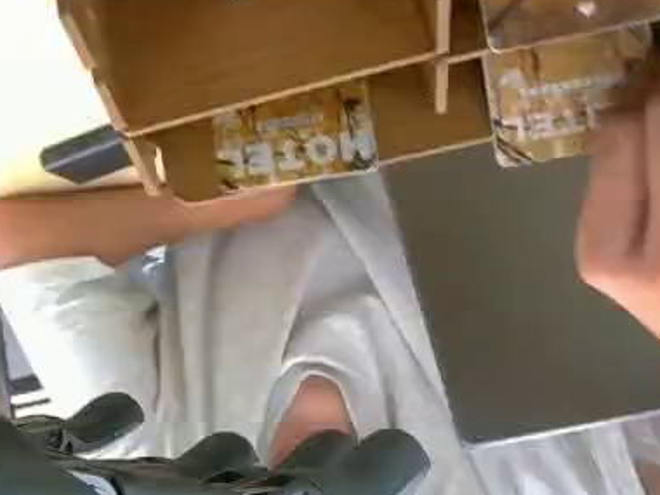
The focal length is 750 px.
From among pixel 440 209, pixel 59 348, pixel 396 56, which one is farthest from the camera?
pixel 59 348

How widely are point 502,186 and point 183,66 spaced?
0.222m

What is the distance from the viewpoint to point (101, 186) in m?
0.598

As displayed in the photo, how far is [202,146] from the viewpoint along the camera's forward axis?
0.251 meters

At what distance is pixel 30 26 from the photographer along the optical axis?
388mm

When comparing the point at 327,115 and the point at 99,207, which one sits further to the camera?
the point at 99,207

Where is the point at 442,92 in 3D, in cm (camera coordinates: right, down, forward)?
(3.4, -4.9, 24.5)

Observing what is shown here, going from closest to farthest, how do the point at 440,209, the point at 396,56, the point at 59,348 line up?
the point at 396,56 < the point at 440,209 < the point at 59,348

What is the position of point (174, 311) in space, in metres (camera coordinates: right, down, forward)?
(-0.136, 0.056, 0.643)

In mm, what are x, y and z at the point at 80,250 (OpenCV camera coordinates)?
(-203, 3, 590)

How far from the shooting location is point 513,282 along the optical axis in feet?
1.252

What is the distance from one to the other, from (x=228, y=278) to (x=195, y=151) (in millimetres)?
411

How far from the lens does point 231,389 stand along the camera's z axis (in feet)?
2.051

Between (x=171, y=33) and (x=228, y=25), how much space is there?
0.018m

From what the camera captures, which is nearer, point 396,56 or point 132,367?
point 396,56

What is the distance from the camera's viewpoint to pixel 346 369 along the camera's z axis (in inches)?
25.01

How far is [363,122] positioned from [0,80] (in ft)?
0.885

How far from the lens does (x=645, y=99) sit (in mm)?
252

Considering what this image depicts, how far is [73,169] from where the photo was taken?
52.7 cm

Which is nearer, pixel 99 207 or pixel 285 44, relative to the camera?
pixel 285 44

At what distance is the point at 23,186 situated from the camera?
56.0 cm

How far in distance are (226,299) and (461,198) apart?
298 millimetres

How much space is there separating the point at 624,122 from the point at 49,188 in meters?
0.454
